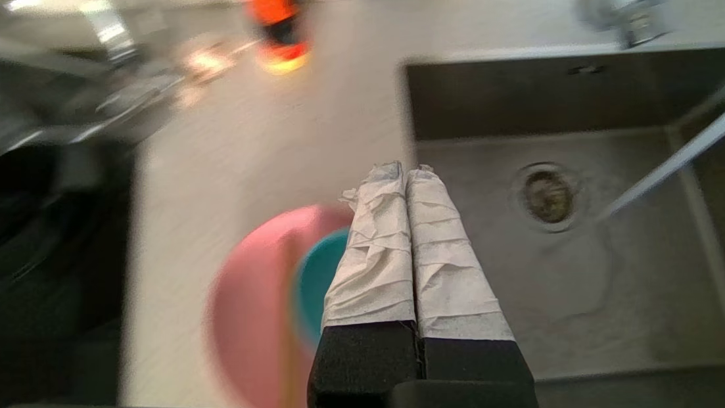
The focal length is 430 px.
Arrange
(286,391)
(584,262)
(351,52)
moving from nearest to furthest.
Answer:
(286,391) < (351,52) < (584,262)

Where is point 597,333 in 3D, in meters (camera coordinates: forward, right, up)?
(0.612, 0.335, -0.184)

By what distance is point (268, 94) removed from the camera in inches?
17.55

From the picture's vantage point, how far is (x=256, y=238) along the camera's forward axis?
37.0cm

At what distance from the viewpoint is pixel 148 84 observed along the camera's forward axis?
404 mm

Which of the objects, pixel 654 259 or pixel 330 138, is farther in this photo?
pixel 654 259

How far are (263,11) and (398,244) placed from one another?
34.2 centimetres

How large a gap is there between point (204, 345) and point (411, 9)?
1.388 feet

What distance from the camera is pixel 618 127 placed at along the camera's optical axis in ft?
2.29

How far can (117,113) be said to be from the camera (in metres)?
0.39

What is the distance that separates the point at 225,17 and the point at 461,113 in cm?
33.1

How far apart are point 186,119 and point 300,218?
160 mm

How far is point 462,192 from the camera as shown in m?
0.67

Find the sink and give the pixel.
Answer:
[594, 108]

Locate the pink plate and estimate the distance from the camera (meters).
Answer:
[246,312], 0.360 meters

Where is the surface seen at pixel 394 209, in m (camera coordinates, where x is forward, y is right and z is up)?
(0.104, 0.008, -0.001)

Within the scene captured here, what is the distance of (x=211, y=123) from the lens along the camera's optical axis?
427 millimetres

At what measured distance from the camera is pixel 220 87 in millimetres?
444

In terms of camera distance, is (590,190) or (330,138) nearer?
(330,138)
